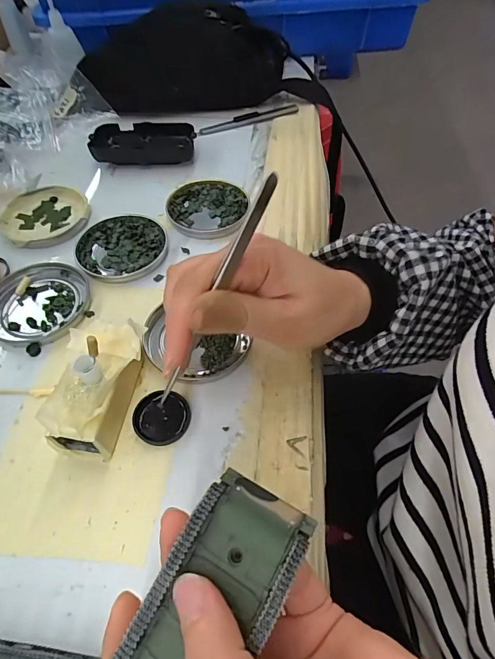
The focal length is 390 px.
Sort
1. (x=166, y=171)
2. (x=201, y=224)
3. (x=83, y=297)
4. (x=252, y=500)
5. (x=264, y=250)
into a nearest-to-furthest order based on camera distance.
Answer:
(x=252, y=500), (x=264, y=250), (x=83, y=297), (x=201, y=224), (x=166, y=171)

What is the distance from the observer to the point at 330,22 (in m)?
0.575

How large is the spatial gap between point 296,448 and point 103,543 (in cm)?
12.2

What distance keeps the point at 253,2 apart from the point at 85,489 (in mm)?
638

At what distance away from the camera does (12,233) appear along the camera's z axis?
1.188 feet

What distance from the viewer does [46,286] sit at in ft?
1.065

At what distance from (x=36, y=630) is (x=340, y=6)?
2.460 ft

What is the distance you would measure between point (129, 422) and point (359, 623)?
165 millimetres

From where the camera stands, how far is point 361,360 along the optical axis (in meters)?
0.258

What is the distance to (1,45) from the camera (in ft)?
1.952

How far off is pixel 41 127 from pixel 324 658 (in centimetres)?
53.6

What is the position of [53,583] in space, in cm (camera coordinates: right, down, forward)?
(-10.2, 13.4, 20.3)

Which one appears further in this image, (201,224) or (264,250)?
(201,224)

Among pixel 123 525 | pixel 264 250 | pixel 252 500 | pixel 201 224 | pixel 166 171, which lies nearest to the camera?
pixel 252 500

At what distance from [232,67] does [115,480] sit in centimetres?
51.1

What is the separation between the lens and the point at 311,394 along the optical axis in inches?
10.39

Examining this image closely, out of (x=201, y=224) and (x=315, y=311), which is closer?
(x=315, y=311)

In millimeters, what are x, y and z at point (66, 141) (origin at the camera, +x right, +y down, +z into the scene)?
(-212, -221, 453)

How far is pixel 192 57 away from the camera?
488 mm

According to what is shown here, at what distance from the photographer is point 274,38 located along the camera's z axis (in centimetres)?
45.6

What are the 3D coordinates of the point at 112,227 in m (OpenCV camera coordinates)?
(-0.124, -0.095, 0.357)

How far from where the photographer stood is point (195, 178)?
0.404m
